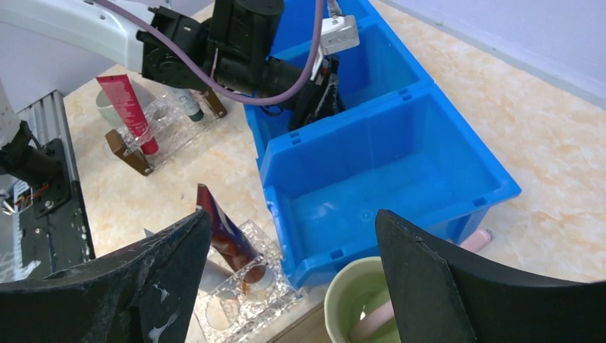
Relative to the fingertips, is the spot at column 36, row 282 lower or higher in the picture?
lower
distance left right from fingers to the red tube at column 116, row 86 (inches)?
left by 10.8 in
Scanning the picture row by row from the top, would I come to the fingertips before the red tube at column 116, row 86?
no
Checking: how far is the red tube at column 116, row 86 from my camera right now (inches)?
about 18.0 in
